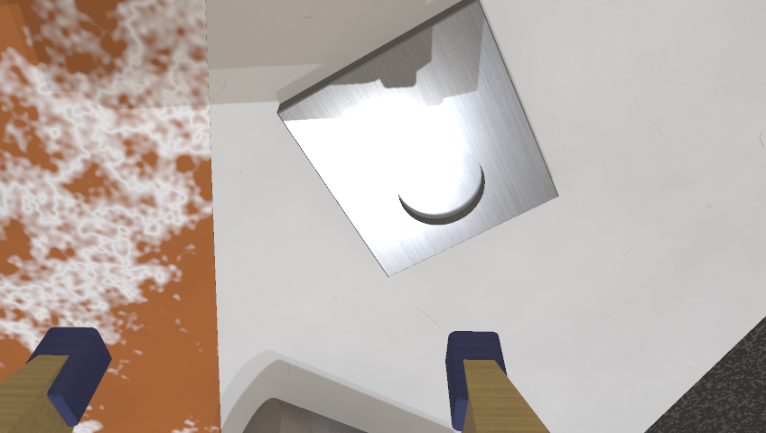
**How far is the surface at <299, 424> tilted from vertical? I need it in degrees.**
10

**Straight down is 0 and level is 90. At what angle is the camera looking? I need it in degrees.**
30

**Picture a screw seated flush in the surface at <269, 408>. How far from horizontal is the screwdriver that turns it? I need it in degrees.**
0

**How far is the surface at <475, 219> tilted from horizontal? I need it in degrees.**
0

